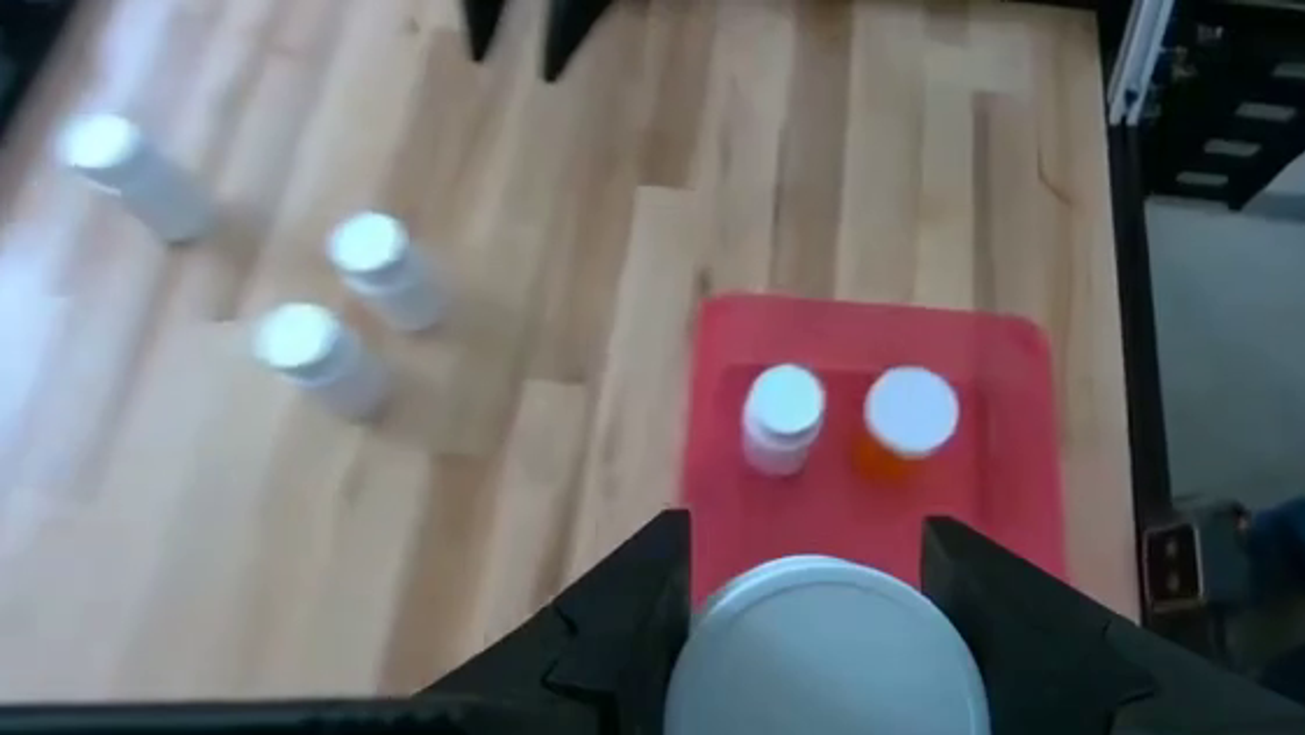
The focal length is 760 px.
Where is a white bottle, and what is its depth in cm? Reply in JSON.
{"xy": [782, 417], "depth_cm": 36.6}
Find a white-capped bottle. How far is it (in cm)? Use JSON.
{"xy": [829, 694], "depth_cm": 7.9}
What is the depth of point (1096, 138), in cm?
52.7
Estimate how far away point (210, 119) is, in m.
0.495
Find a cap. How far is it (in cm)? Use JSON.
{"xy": [696, 696], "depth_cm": 7.8}
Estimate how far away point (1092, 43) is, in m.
0.556
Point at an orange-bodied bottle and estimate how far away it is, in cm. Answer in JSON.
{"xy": [906, 419], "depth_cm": 37.0}
